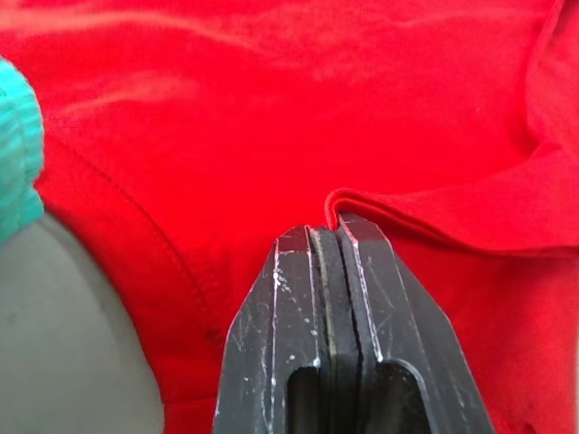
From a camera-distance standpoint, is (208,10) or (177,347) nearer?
(177,347)

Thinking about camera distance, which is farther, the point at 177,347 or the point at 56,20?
the point at 56,20

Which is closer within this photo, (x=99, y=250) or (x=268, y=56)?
(x=99, y=250)

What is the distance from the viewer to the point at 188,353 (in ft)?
0.322

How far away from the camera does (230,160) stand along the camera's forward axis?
0.117 metres

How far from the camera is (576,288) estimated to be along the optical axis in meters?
0.116

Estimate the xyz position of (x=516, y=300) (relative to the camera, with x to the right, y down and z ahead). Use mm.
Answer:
(61, 22, 109)

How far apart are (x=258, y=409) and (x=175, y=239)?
61 mm

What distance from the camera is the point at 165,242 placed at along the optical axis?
0.102 m

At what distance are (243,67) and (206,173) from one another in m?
0.046

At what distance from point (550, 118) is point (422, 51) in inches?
2.02

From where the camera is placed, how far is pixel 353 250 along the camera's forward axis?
0.231ft

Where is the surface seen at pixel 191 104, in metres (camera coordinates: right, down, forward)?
(-0.031, -0.035, 0.127)

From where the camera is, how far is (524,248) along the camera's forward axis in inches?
4.02

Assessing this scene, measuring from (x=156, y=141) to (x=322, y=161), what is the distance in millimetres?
49

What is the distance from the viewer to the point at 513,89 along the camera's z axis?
148mm

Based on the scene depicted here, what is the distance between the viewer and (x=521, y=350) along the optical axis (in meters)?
0.104

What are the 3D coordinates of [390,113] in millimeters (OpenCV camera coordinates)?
(34, -35, 135)

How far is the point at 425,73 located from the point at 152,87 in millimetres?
95

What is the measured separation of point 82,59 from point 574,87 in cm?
18.3

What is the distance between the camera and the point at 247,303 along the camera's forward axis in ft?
0.211
